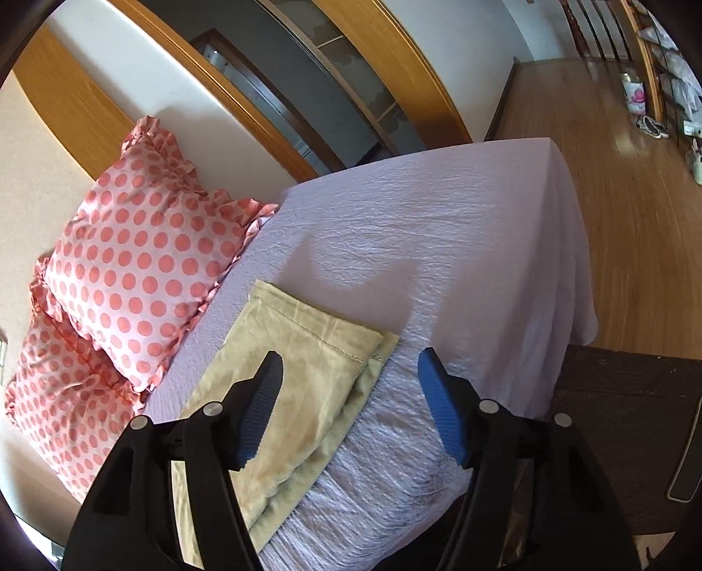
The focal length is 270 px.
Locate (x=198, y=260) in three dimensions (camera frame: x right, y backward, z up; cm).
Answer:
(-25.3, -39.5, 4.1)

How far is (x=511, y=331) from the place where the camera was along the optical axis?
0.111 meters

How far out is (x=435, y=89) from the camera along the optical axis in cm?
109.0

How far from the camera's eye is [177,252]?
376mm

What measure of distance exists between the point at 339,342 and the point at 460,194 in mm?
140

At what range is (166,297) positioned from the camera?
0.367m

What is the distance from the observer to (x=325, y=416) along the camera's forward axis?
13.6cm

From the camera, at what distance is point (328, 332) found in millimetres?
179

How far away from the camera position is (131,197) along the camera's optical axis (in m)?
0.355

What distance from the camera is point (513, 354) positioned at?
0.108 m

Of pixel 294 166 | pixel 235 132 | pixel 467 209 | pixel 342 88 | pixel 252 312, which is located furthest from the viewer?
pixel 342 88

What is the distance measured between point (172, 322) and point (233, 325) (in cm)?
19.3

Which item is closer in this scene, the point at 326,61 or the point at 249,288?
the point at 249,288

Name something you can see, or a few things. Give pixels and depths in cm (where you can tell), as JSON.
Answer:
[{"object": "sheet", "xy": [438, 229], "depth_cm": 17.9}, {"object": "wooden floor", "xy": [614, 175]}, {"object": "leg hems", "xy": [316, 333], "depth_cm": 18.7}]

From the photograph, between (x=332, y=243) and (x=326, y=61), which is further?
(x=326, y=61)

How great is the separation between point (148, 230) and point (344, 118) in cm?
249.4

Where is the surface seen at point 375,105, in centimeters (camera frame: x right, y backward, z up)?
(13.4, -121.6, 97.0)

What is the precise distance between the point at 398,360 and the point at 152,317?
41.6 cm
